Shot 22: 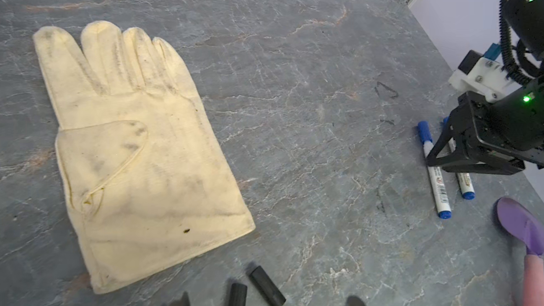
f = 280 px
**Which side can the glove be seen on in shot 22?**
Left.

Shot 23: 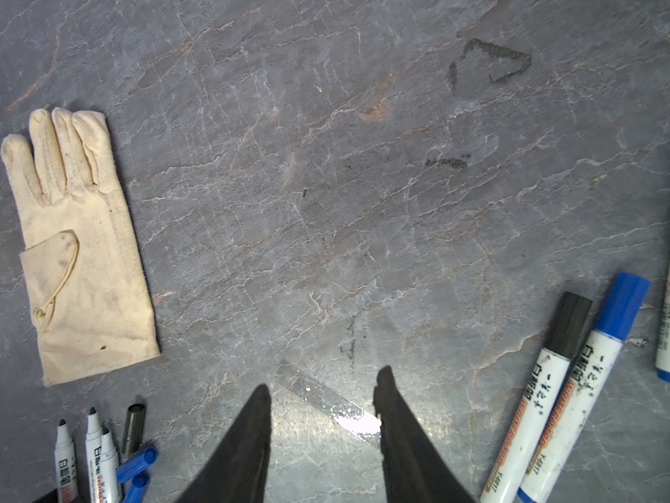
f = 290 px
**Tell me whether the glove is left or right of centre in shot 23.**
Left.

